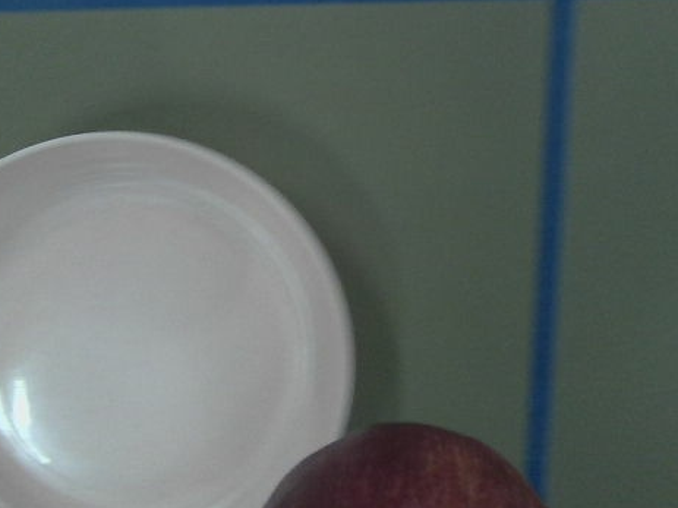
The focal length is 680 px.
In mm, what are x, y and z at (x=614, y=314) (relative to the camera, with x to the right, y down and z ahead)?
(134, 29, 328)

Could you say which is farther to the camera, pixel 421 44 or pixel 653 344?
pixel 653 344

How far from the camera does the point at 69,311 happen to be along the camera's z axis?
32.2cm

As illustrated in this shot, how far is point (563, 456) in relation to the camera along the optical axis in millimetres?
339

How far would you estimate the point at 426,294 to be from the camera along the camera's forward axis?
0.326 metres

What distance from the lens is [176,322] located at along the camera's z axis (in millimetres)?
325

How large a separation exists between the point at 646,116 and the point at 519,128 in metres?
0.060

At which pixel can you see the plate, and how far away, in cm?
[106, 355], 32.6 cm

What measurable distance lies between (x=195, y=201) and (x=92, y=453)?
0.431ft

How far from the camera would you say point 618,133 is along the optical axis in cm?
31.5

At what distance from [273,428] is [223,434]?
2.4 centimetres

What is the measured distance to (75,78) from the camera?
313 mm

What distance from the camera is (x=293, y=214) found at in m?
0.311

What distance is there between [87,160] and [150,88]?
0.143 ft

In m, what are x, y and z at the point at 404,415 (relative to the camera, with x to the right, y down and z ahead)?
(0.032, 0.079, 0.334)

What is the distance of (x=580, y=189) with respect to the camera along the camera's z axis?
1.048 ft
